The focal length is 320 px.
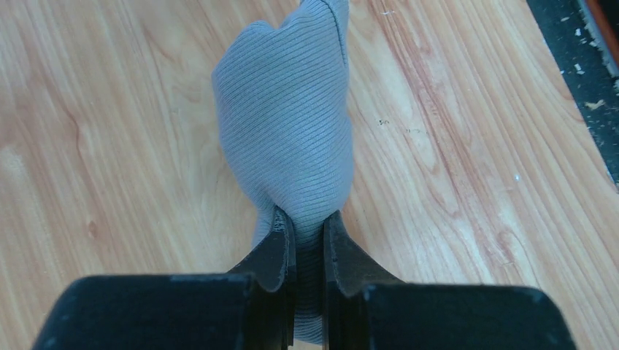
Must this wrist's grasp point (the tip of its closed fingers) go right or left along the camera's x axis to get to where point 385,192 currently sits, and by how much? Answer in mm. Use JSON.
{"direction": "right", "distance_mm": 37}

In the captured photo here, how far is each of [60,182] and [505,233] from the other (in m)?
0.245

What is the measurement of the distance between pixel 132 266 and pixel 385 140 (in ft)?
0.512

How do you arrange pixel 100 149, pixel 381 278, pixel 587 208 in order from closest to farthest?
pixel 381 278 → pixel 587 208 → pixel 100 149

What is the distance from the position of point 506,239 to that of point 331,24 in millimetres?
131

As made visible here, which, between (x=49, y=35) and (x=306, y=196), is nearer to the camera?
(x=306, y=196)

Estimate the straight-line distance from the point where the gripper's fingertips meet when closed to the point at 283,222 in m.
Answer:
0.032

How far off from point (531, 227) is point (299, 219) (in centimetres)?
11.7

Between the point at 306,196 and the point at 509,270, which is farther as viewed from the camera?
the point at 509,270

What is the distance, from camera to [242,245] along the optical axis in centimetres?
17.0

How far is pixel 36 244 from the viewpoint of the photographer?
0.183 metres

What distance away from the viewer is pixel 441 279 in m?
0.158

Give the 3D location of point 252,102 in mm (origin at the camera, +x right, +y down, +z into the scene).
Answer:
(-24, -29, 119)

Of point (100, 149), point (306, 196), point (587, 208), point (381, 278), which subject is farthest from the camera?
point (100, 149)

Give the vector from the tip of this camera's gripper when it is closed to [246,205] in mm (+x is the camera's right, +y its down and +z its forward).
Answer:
(-36, -3, 20)

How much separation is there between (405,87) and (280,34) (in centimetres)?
7.5

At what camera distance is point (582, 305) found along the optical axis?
151 millimetres

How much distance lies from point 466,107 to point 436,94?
1.6 centimetres

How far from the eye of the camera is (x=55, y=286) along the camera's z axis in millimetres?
181

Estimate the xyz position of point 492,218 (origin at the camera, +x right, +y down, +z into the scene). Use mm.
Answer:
(88, 20, 156)

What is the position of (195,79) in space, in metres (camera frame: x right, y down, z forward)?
(-0.066, -0.055, 0.174)

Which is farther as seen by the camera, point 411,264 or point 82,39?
point 82,39

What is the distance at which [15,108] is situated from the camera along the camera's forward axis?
18.6 cm

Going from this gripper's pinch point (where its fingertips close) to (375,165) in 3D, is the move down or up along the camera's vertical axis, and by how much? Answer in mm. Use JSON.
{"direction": "up", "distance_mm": 24}

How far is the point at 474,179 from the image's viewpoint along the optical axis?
0.515 ft

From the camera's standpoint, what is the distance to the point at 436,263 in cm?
15.8

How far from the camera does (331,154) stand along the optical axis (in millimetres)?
126
